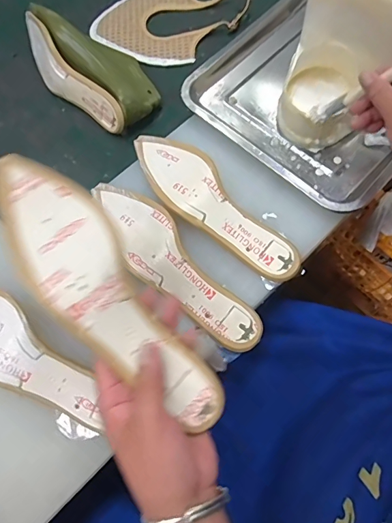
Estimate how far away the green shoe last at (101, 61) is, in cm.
64.5
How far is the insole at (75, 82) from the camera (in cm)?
63.9
